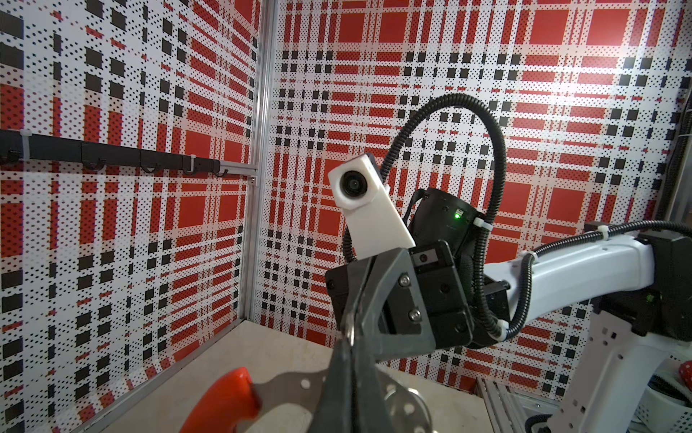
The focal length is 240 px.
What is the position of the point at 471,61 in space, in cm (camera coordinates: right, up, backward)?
(29.9, 35.7, -60.8)

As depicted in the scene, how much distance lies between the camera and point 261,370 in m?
0.595

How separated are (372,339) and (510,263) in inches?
9.95

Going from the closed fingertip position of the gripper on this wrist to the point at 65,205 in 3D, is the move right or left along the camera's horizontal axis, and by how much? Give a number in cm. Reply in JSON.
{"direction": "left", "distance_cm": 44.3}

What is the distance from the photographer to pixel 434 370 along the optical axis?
70.6cm

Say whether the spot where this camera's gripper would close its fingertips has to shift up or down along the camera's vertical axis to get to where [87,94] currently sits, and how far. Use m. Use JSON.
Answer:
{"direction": "up", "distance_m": 0.223}

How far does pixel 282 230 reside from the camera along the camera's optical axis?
0.787 metres

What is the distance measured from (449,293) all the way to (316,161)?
0.623 m

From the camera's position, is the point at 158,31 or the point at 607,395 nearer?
the point at 607,395

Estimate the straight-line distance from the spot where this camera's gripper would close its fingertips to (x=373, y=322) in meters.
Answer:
0.027

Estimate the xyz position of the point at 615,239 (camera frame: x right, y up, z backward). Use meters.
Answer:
(0.321, -0.029, -0.295)

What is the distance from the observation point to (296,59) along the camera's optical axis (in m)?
0.721

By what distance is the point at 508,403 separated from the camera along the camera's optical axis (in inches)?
23.77

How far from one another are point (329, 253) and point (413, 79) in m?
0.514

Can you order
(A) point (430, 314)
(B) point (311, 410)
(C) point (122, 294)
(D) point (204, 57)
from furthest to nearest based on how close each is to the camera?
1. (D) point (204, 57)
2. (C) point (122, 294)
3. (A) point (430, 314)
4. (B) point (311, 410)

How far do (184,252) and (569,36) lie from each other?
102.2 cm

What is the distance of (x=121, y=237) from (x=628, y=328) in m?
0.792

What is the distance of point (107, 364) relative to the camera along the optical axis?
0.486 metres

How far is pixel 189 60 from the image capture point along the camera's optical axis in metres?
0.516

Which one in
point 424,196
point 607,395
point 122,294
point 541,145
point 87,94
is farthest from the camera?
point 541,145

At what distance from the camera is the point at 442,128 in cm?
63.8

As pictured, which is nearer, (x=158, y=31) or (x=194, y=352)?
(x=158, y=31)

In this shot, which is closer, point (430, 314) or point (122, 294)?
point (430, 314)

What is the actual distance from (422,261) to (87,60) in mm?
547

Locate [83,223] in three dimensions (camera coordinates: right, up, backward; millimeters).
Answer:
(-444, -15, -403)

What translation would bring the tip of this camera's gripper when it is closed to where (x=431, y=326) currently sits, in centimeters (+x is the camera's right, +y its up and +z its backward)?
(5.7, -2.1, -7.5)

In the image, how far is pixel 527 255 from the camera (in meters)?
0.279
